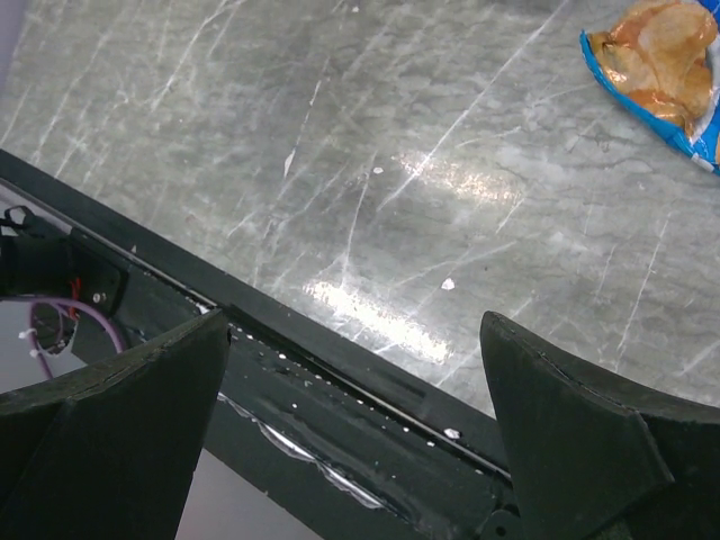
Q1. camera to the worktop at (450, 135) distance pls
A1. It's roughly 32.9 centimetres from the lens.

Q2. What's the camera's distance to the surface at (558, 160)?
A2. The depth is 29.6 centimetres.

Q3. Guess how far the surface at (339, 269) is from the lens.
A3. 36.3 centimetres from the camera.

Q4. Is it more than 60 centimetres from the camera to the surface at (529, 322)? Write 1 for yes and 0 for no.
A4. 0

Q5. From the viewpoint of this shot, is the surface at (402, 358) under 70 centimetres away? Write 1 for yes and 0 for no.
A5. 1

